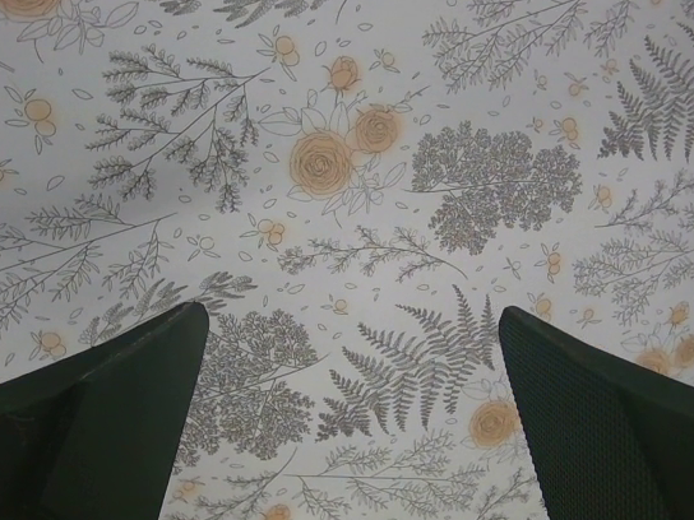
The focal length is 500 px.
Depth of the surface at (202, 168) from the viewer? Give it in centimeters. 29.4 centimeters.
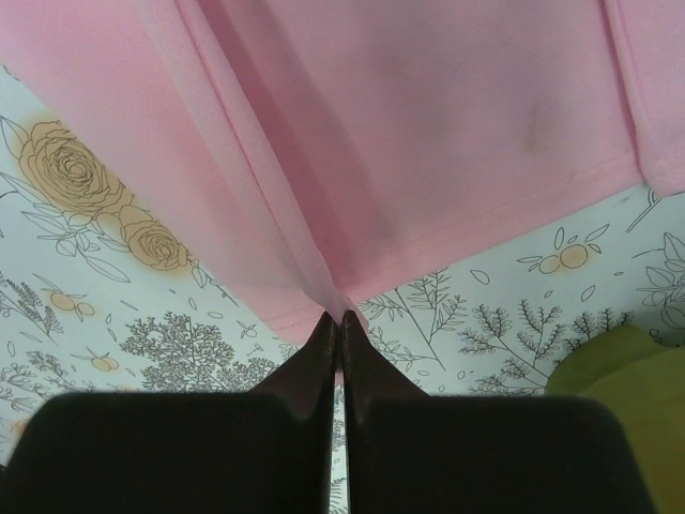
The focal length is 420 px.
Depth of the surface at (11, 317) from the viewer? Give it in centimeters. 21.2 centimeters.
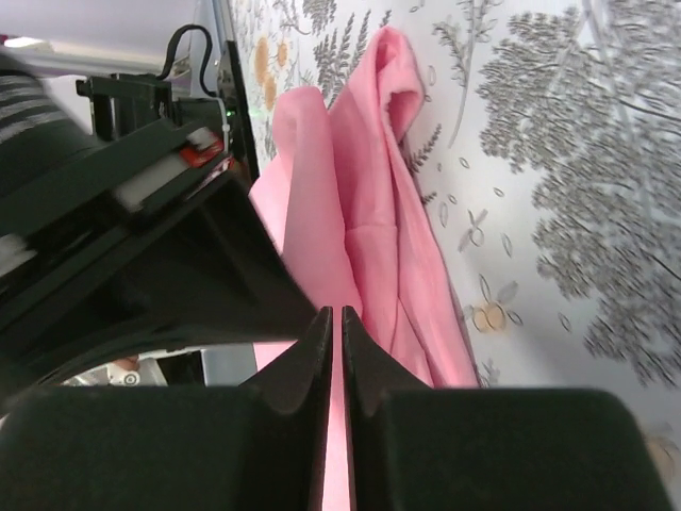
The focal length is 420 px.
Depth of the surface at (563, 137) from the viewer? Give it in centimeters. 12.8 centimeters.
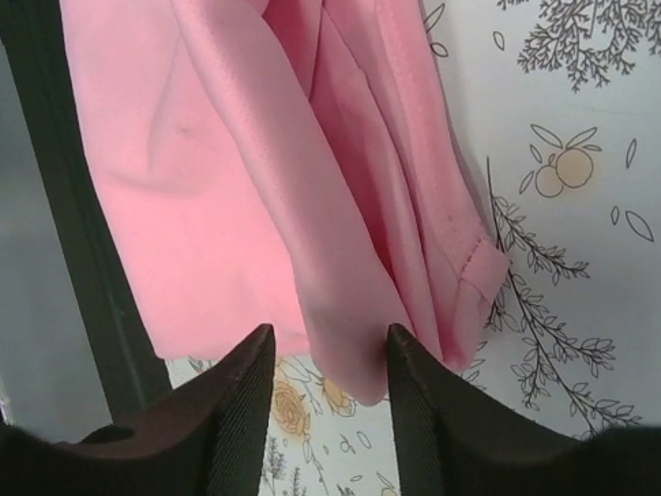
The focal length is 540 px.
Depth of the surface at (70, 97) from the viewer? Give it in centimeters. 35.8 centimeters.
